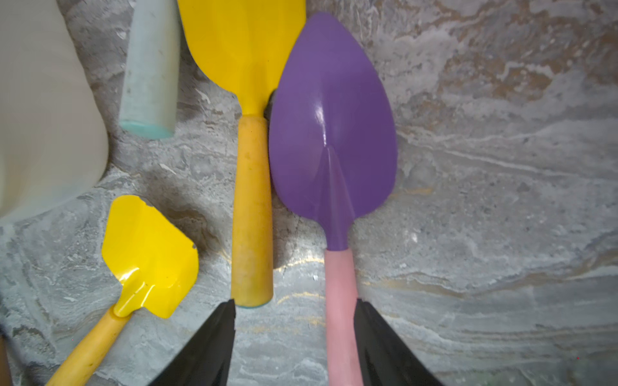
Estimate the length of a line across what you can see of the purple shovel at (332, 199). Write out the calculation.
Actual size: about 6.2 cm
Edge pixels: (281, 199), (385, 199)
Apparent size = 385 - 281 = 104 px
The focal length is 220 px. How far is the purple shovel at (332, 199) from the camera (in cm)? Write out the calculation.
Depth = focal length * actual size / apparent size = 220 * 6.2 / 104 = 13.1 cm
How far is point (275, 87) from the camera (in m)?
0.13
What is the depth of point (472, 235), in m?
0.12
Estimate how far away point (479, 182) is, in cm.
12.0
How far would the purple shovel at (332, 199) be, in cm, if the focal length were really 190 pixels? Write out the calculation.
Depth = focal length * actual size / apparent size = 190 * 6.2 / 104 = 11.3 cm
